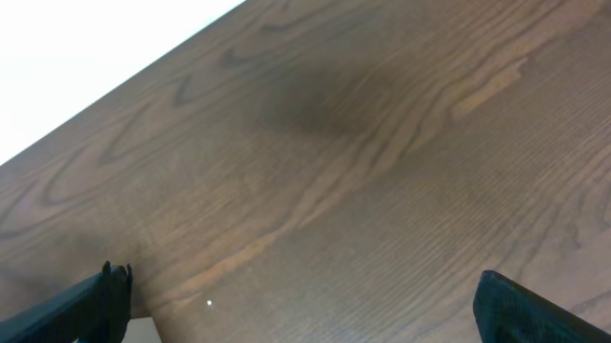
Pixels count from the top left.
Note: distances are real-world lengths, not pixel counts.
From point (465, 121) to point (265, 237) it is 27.8 cm.
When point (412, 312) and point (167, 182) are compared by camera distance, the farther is point (167, 182).
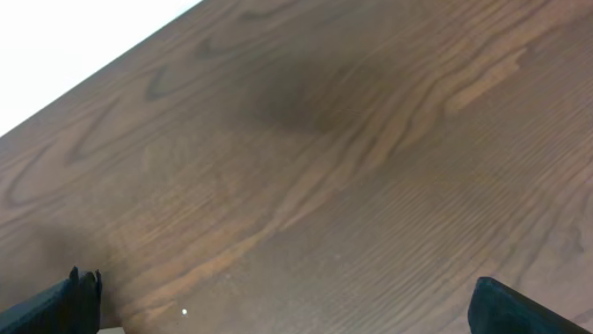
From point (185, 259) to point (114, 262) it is 9.1 cm.
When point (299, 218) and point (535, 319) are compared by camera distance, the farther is point (299, 218).
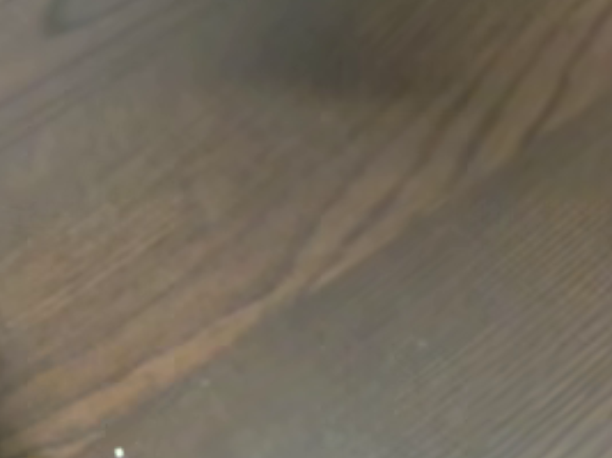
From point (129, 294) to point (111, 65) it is 15.5 cm.
